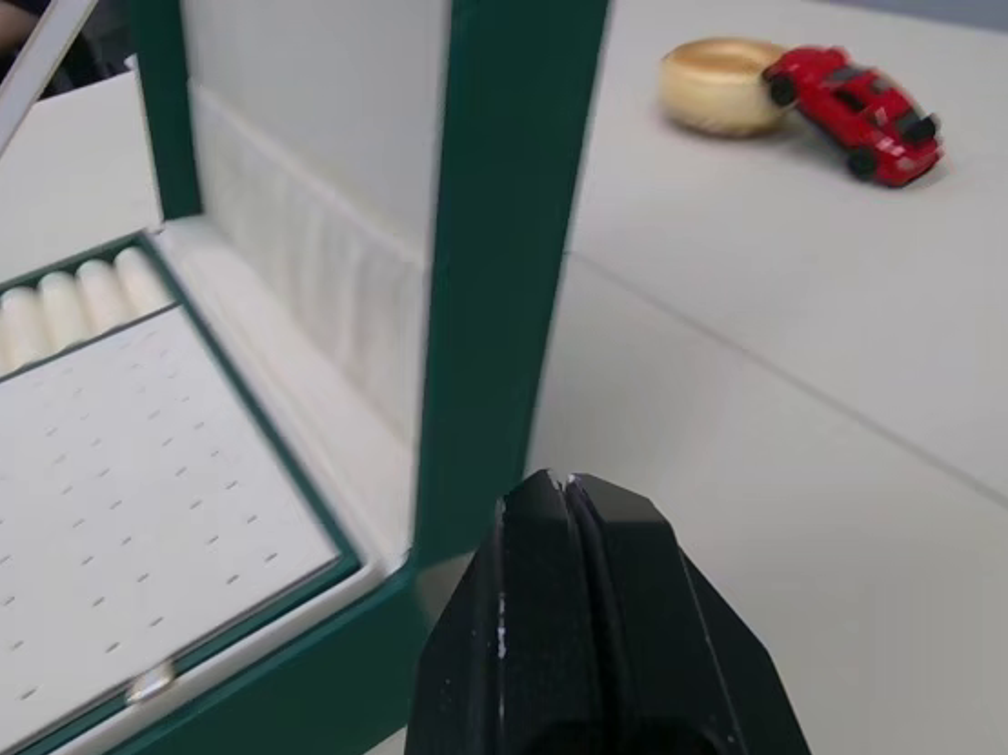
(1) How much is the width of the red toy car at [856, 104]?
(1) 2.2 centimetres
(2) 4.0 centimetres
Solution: (2)
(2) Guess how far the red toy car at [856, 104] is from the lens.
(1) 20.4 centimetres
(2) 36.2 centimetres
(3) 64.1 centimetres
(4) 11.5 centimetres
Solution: (2)
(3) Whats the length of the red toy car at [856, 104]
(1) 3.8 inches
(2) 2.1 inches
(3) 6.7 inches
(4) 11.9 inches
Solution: (1)
